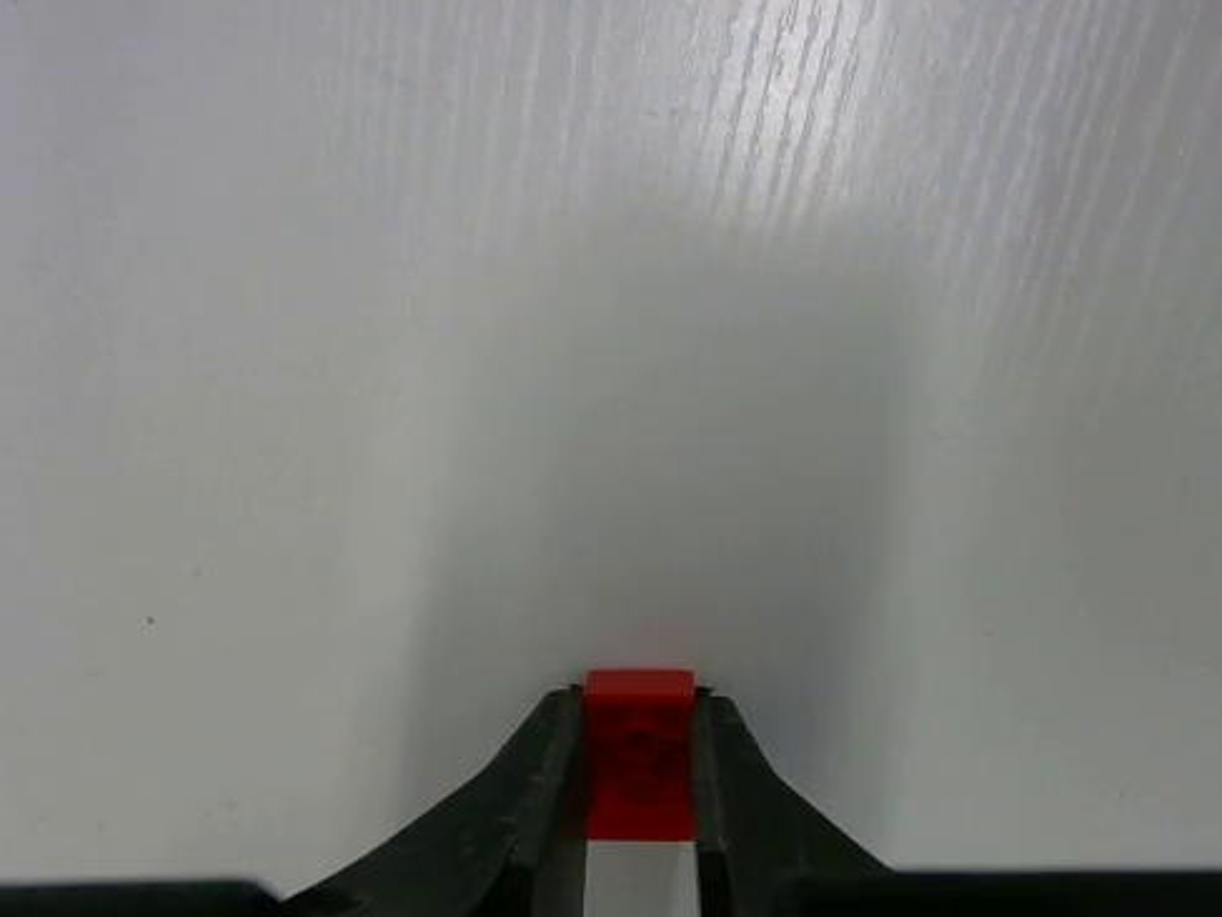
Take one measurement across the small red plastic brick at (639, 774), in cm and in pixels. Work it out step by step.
Real span: about 2.5 cm
Opposite edges: (639, 670), (639, 838)
Apparent span = 838 - 670 = 168 px
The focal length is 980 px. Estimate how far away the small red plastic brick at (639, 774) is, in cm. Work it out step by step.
Distance = focal length * real span / apparent span = 980 * 2.5 / 168 = 14.6 cm
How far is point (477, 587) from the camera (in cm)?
14.6
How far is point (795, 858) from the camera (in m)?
0.084
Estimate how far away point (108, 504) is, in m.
0.145
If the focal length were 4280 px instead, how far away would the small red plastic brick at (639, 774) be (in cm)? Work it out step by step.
Distance = focal length * real span / apparent span = 4280 * 2.5 / 168 = 63.7 cm
